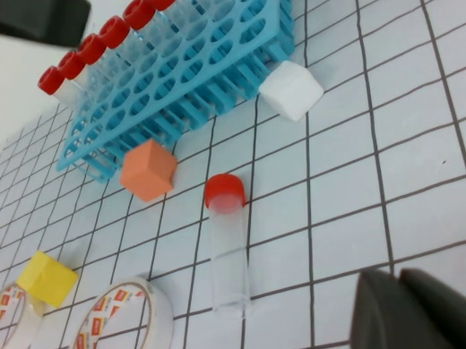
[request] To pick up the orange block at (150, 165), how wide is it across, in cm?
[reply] Just about 5.2 cm.
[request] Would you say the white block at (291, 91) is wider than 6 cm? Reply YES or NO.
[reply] NO.
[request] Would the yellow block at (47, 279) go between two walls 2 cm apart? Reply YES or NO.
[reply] NO.
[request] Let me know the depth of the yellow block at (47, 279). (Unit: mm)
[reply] Roughly 469 mm from the viewpoint.
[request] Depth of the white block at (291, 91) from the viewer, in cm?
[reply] The depth is 39.2 cm.
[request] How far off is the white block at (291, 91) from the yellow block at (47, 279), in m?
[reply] The distance is about 0.259 m.
